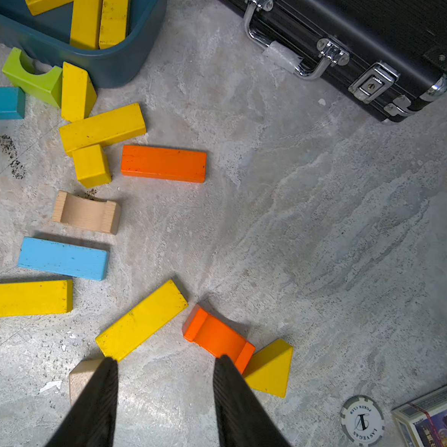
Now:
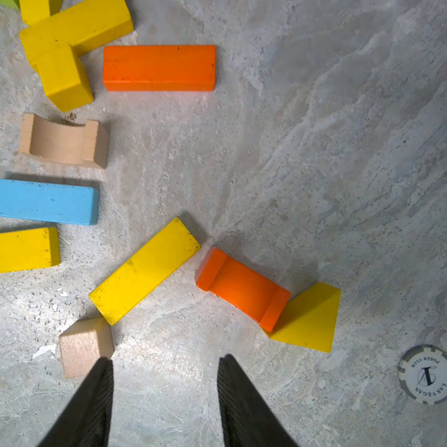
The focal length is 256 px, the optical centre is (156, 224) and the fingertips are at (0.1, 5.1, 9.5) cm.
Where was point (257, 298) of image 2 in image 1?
[230, 349]
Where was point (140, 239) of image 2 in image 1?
[139, 294]
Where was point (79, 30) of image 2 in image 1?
[106, 131]
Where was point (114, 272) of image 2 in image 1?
[117, 321]
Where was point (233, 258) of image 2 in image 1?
[213, 315]
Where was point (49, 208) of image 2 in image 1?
[69, 265]
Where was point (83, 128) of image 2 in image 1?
[103, 204]
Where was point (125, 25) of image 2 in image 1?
[140, 131]
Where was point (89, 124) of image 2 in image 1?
[109, 204]
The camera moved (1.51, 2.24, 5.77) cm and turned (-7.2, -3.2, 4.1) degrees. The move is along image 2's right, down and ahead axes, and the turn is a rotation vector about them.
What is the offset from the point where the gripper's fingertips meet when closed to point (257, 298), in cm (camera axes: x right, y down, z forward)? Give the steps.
Match in image 1: (230, 349)
Lens distortion: small, but non-square pixels can throw off triangulation
Depth by eye ≈ 18.5 cm
Right of the camera ≈ 7.3 cm
Down from the camera ≈ 5.0 cm
From the fingertips = (right, down, depth) − fingertips = (7.3, 5.0, 18.5) − (0.1, 5.1, 9.5) = (7.2, -0.1, 9.0) cm
Between the fingers? no
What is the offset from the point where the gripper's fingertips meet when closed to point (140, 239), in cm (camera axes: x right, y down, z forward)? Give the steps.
Match in image 1: (139, 294)
Lens distortion: small, but non-square pixels can throw off triangulation
Depth by eye ≈ 21.5 cm
Right of the camera = (x − centre x) × depth / focal length = (140 − 156) × 21.5 / 256 = -1.3 cm
Down from the camera = (y − centre y) × depth / focal length = (239 − 224) × 21.5 / 256 = 1.3 cm
From the fingertips = (right, down, depth) − fingertips = (-1.3, 1.3, 21.5) − (0.1, 5.1, 9.5) = (-1.4, -3.8, 12.0) cm
Between the fingers? no
